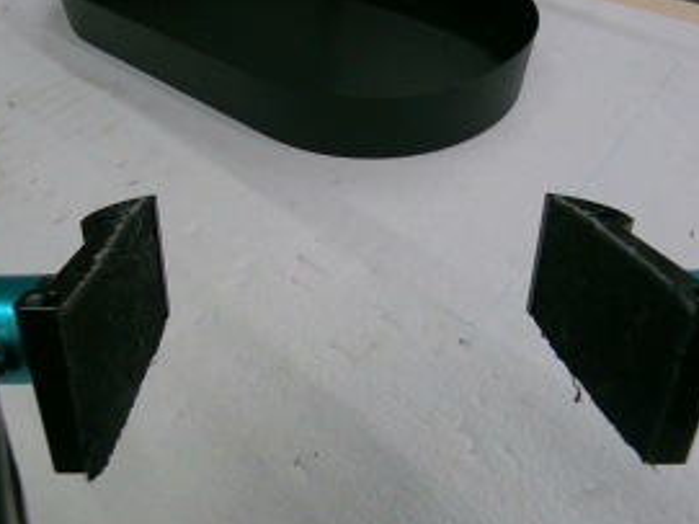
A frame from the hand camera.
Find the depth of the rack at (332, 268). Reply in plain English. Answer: This photo doesn't show any rack.
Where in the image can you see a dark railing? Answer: I can't find the dark railing in this picture.
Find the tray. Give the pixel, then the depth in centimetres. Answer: (313, 52), 29.9 cm
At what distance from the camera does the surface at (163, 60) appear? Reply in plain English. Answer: The scene depth at the surface at (163, 60) is 26.8 cm.
